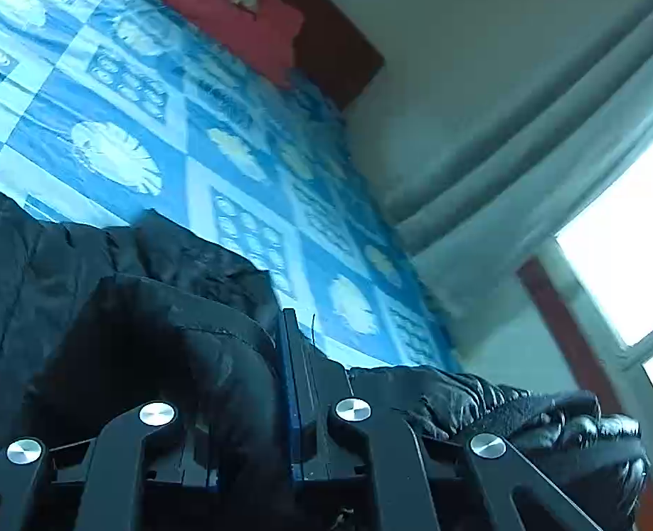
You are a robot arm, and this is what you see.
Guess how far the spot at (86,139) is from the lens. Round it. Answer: 45 cm
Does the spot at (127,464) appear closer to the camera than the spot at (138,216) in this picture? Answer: Yes
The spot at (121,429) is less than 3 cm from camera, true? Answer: No
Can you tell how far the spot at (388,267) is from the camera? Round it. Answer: 114 cm
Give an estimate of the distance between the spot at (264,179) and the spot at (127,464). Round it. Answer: 79 cm
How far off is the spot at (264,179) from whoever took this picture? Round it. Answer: 82 cm
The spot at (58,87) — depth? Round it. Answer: 44 cm
